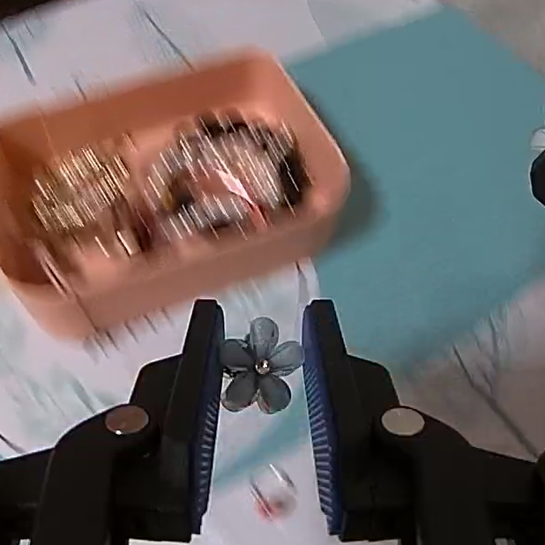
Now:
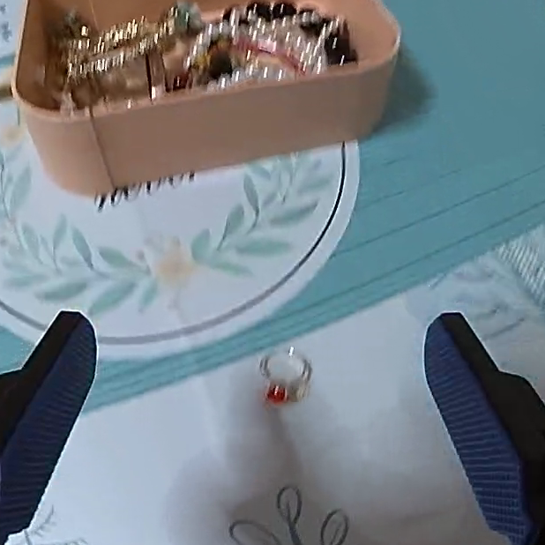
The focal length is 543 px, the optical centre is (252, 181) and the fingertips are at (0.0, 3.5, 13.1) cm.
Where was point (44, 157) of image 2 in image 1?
[30, 309]
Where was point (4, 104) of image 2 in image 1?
out of view
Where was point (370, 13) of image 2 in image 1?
[318, 136]
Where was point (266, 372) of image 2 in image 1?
[258, 492]
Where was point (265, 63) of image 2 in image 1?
[223, 201]
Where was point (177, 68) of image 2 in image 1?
[141, 207]
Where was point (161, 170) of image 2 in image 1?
[136, 310]
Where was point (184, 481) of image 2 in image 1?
out of view
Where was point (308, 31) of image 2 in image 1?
[258, 148]
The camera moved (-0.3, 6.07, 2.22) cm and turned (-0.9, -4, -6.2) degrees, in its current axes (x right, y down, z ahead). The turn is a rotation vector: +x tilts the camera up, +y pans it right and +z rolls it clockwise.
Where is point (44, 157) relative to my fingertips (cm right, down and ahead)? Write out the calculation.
In image 1: (30, 309)
Lens distortion: too large to triangulate
Depth by eye ≈ 22.9 cm
Right of the camera ≈ -9.3 cm
Down from the camera ≈ -1.1 cm
From the fingertips = (right, down, depth) - fingertips = (-9.3, -1.1, 22.9) - (0.0, 3.5, 13.1) = (-9.3, -4.6, 9.8) cm
Between the fingers? no
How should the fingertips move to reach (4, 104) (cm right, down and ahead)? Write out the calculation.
In image 1: out of view, so can't triangulate
Depth by eye ≈ 28.2 cm
Right of the camera ≈ -14.0 cm
Down from the camera ≈ -4.4 cm
From the fingertips = (right, down, depth) - fingertips = (-14.0, -4.4, 28.2) - (0.0, 3.5, 13.1) = (-14.0, -7.9, 15.1) cm
Between the fingers? no
